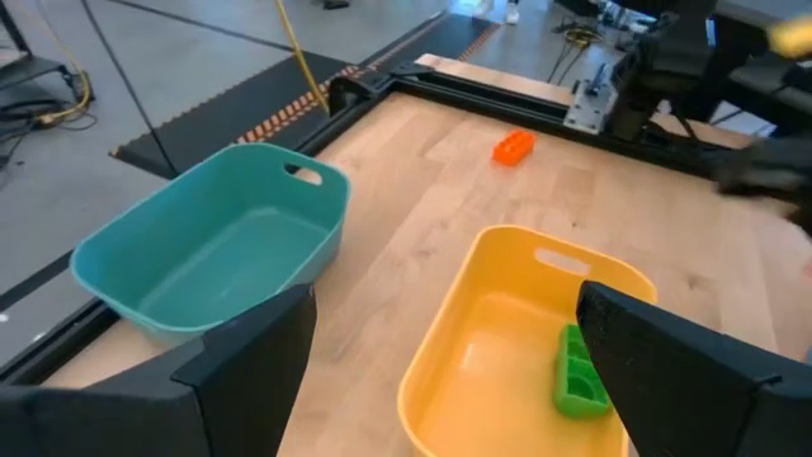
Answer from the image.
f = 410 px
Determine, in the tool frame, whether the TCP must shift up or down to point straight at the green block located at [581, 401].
down
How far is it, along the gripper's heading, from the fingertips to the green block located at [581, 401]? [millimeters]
137 millimeters
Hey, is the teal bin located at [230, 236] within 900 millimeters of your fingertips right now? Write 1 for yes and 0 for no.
1
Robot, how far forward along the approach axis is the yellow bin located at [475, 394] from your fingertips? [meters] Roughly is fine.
0.16 meters
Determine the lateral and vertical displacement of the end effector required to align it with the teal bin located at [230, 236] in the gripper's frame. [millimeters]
left: 197 millimeters, then down: 94 millimeters
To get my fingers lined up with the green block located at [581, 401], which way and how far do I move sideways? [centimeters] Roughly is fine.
right: 11 centimeters
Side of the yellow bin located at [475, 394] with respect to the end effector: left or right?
right
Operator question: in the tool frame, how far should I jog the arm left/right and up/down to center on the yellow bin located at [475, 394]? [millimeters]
right: 41 millimeters, then down: 174 millimeters
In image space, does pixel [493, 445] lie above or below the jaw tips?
below
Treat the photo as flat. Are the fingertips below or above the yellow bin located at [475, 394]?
above
